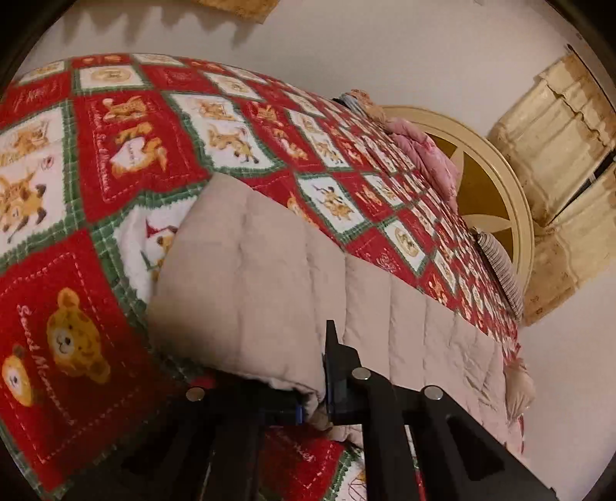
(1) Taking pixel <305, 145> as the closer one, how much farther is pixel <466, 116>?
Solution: 86.4 centimetres
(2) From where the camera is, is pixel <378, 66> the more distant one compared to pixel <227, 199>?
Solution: Yes
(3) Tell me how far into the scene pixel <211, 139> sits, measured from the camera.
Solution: 16.9 centimetres
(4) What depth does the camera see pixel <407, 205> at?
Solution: 44.9 centimetres
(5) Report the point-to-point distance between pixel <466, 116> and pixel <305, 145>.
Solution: 165.0 centimetres
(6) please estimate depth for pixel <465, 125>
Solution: 114.6 centimetres
